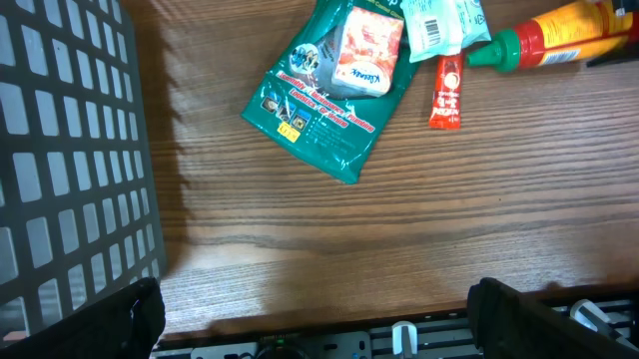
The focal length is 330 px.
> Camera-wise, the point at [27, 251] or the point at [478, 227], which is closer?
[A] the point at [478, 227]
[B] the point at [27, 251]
B
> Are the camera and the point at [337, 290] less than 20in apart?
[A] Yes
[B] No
A
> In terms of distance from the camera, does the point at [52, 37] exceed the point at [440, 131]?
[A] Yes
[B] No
B
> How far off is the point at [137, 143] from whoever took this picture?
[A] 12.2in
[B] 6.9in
A
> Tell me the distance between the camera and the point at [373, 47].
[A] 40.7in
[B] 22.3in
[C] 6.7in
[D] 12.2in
D
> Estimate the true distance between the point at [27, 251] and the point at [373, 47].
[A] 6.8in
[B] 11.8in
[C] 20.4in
B
